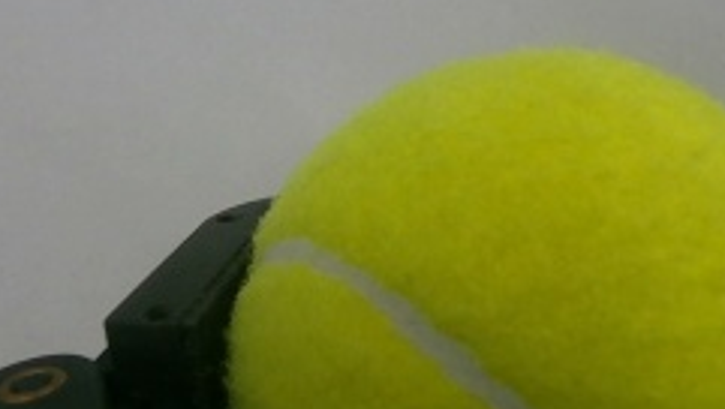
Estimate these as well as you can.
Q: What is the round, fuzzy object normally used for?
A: It is normally hit back and forth with rackets in a game of tennis.
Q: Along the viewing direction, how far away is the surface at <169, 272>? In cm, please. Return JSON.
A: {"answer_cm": 8.5}
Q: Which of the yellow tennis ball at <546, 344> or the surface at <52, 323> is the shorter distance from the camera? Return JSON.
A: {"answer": "yellow tennis ball at <546, 344>"}
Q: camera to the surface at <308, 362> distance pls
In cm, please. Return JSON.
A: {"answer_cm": 6.3}
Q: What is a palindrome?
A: A palindrome is a word or phrase that reads the same forwards and backwards, such as "level".
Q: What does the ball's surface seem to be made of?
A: Fuzzy felt
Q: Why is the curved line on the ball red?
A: The curved line on the ball isn't red; it is a whitish grey.
